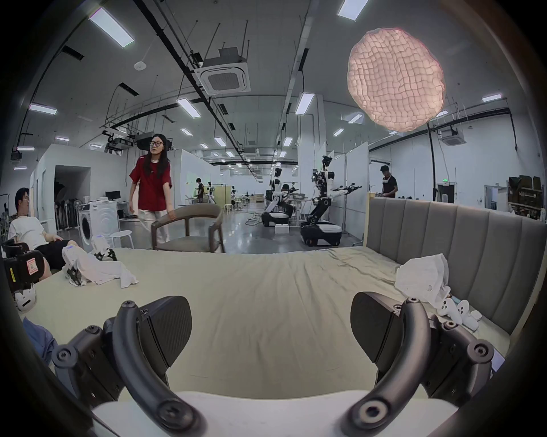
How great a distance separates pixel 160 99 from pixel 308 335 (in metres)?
7.202

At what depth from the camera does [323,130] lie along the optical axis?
5457 mm

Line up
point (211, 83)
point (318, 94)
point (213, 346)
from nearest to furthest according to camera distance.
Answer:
point (213, 346) < point (211, 83) < point (318, 94)

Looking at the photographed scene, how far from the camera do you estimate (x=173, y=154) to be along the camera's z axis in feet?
19.244

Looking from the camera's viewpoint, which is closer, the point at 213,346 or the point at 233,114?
the point at 213,346

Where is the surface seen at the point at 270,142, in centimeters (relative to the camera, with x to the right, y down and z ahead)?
(-17.1, -379.7, 744.8)

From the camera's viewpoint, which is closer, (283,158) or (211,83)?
(211,83)

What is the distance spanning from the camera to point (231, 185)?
23.269 feet

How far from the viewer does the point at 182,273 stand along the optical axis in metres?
0.662

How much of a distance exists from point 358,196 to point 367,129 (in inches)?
235.30

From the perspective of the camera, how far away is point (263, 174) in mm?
7186

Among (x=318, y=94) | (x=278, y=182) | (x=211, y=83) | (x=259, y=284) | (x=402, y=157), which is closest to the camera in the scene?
(x=259, y=284)

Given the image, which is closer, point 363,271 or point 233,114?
point 363,271

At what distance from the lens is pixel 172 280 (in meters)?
0.587

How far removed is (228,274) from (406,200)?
97.8 centimetres

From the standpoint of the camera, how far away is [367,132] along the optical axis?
20.665ft

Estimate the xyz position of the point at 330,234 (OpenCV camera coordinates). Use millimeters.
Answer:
(918, 253, 2515)

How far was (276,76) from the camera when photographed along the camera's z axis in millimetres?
3890

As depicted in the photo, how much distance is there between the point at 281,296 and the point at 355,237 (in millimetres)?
2828

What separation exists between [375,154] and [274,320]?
9.533 meters

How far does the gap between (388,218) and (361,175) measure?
2.092 m

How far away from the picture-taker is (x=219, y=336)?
0.335 meters

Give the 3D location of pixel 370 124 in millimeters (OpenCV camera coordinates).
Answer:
(4509, -4421, 5876)
